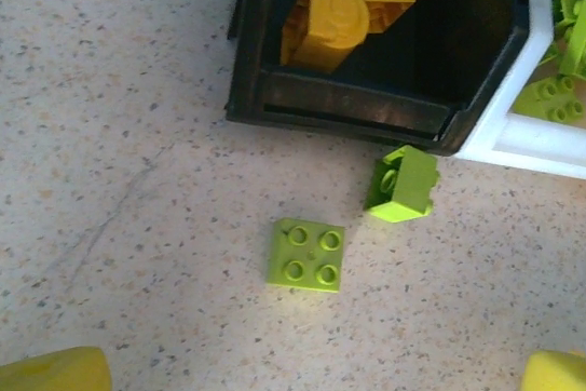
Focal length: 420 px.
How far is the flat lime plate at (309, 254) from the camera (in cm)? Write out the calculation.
Real size ≈ 3.2 cm
Opposite edges: (301, 289), (311, 222)
Size in the image = sqrt((311 - 301)^2 + (289 - 222)^2) = 68 px
Distance from the camera = focal length * real size / size in the image = 420 * 3.2 / 68 = 19.8 cm
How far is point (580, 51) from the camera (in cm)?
24.4
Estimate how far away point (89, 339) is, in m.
0.180
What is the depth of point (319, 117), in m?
0.192
